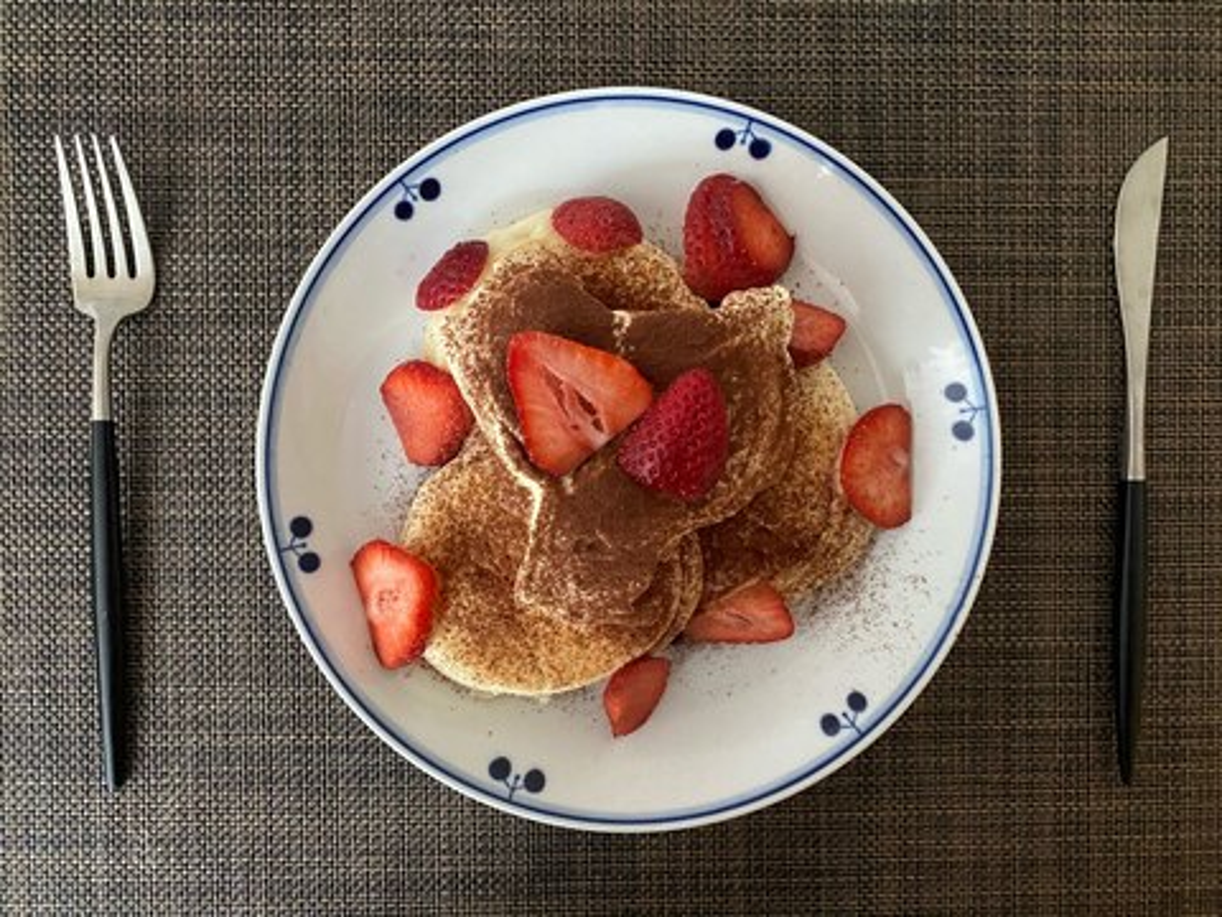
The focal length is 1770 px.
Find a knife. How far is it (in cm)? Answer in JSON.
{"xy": [1134, 464], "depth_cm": 58.9}
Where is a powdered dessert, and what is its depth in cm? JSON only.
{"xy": [625, 452], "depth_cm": 55.2}
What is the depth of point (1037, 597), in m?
0.60
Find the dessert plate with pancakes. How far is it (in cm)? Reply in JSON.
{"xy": [599, 513], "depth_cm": 55.5}
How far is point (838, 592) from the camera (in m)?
0.58
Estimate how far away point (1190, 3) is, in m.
0.60
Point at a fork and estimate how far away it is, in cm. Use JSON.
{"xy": [108, 304], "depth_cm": 58.8}
